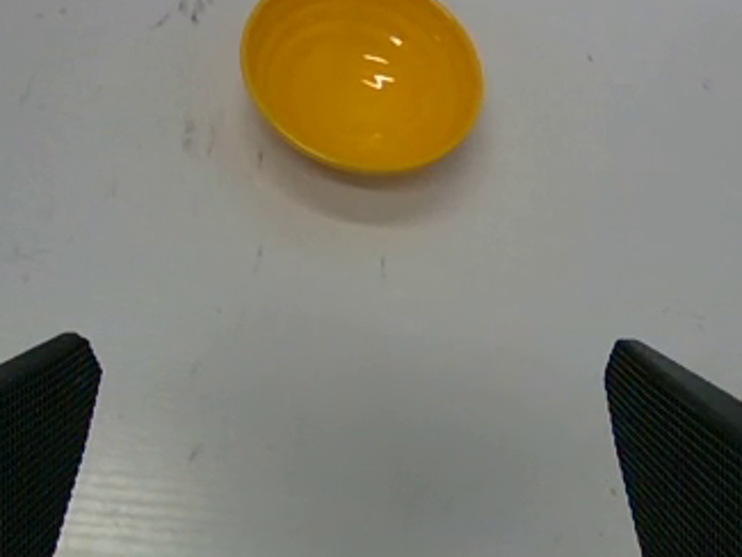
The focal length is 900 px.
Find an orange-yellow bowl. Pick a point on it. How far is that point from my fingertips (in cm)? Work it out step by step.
Where the fingertips would meet: at (346, 356), depth ~ 14.9 cm
Orange-yellow bowl: at (364, 71), depth ~ 49.3 cm
Forward = object depth - fingertip depth = 49.3 - 14.9 = 34.4 cm
Right of the fingertips ~ -0.4 cm
Down from the fingertips ~ -11.6 cm
Distance = sqrt(forward**2 + right**2 + down**2) = sqrt(34.4**2 + (-0.4)**2 + (-11.6)**2) = 36.3 cm
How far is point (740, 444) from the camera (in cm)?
9.6
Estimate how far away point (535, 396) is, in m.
0.452
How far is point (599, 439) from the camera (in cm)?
45.2
